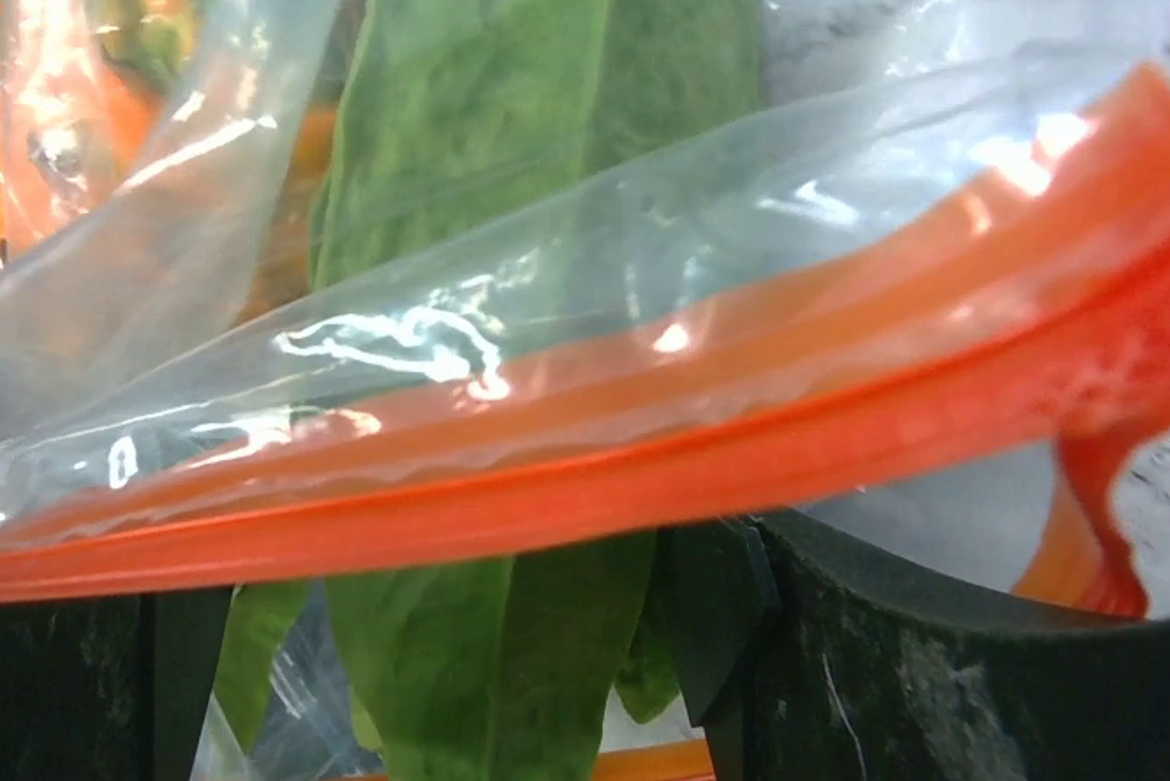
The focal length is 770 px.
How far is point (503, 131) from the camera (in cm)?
12.3
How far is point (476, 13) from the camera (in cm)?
12.4
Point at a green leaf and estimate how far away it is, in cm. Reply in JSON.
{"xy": [485, 640], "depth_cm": 11.5}
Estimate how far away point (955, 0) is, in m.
0.11
